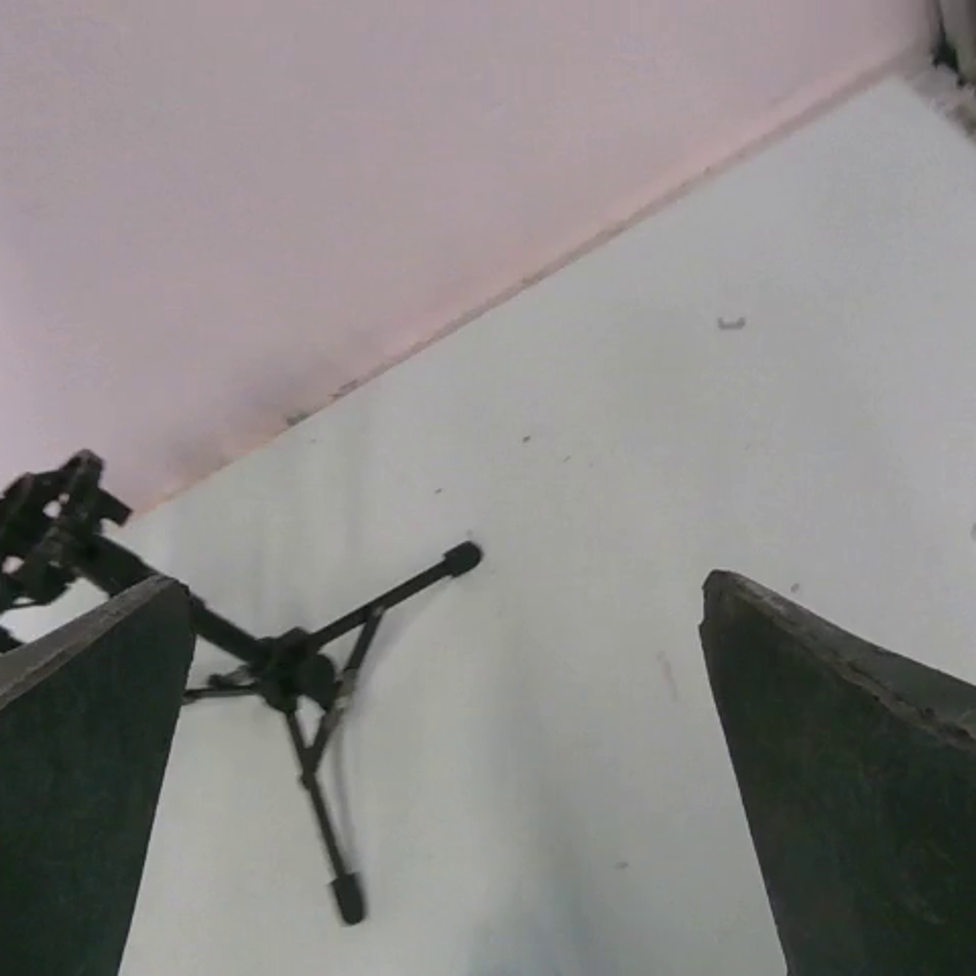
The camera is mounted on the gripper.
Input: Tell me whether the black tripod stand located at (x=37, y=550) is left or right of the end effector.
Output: Left.
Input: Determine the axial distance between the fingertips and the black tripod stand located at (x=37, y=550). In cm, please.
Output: 14.3 cm.
